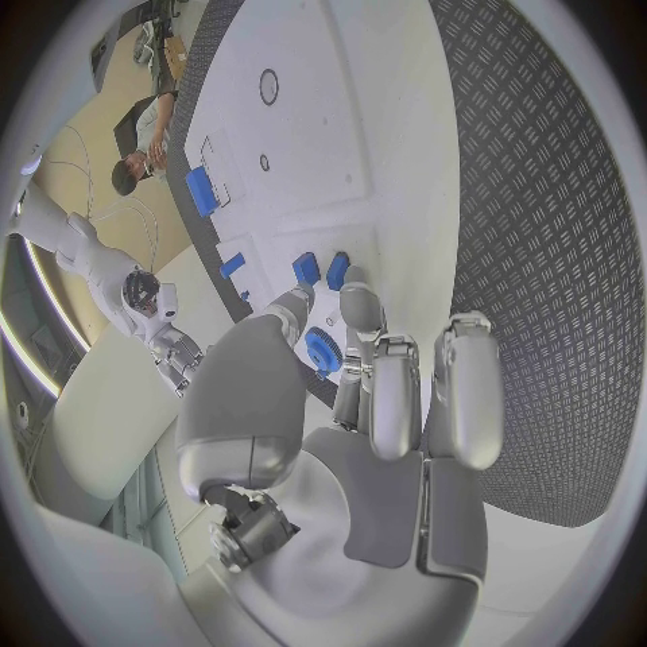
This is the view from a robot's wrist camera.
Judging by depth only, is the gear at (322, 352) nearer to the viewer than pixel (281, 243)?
No
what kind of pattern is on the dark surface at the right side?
groups of short light dashes
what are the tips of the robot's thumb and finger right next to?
two small blue blocks
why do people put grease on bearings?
it cuts down friction and wear so they keep turning smoothly.
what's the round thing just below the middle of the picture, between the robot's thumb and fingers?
a blue gear
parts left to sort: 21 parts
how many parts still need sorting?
21 parts
